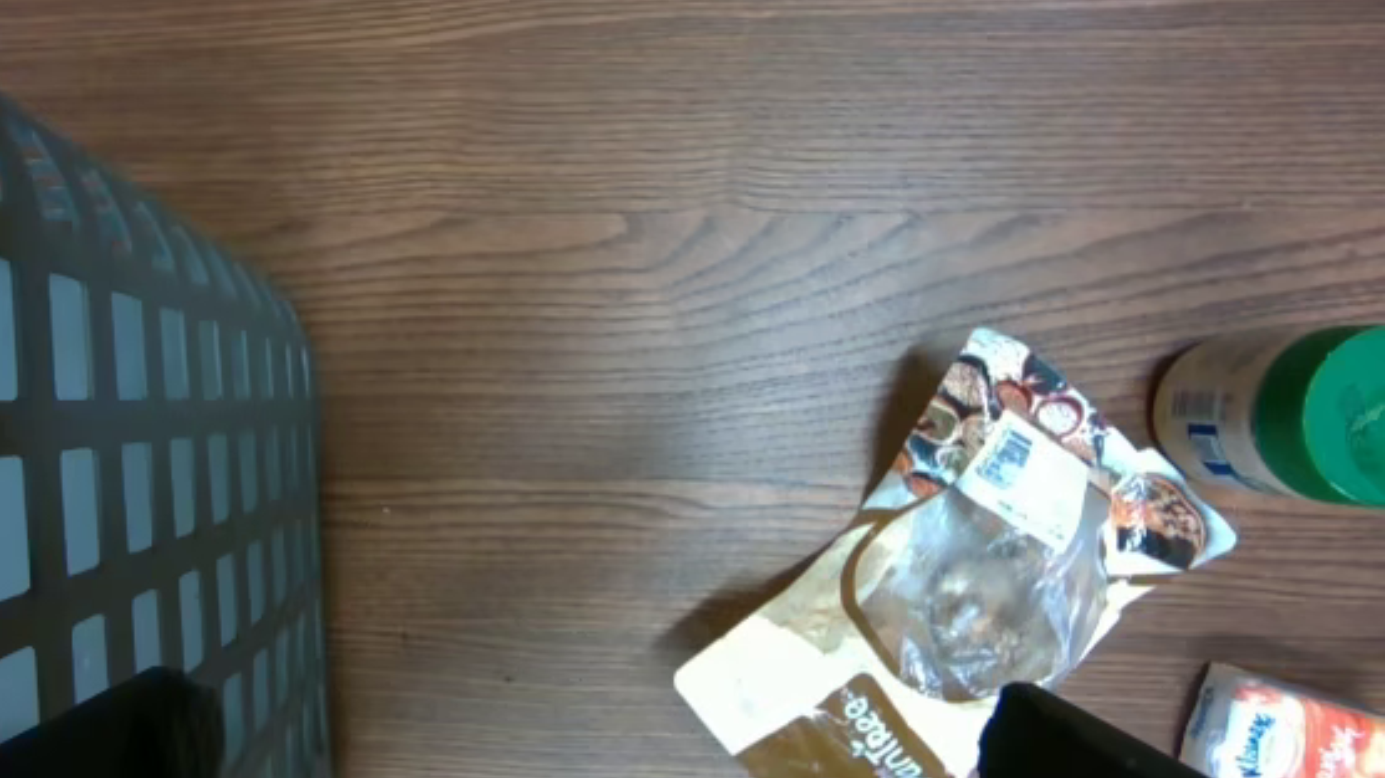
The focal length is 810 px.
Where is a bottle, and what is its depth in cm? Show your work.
Position in the image: (1271, 393)
Endpoints: (1269, 331), (1269, 493)
Span in the image = 493 - 331 = 162 px
Real span ≈ 6.4 cm
Depth = focal length · real span / span in the image = 810 · 6.4 / 162 = 32.0 cm
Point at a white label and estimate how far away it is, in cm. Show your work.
Position in the image: (1023, 480)
Endpoints: (984, 450), (1079, 513)
Span in the image = √((1079 - 984)² + (513 - 450)²) = 114 px
Real span ≈ 4.8 cm
Depth = focal length · real span / span in the image = 810 · 4.8 / 114 = 34.1 cm
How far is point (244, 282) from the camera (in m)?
0.28
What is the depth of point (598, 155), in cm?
37.0
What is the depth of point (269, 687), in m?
0.28
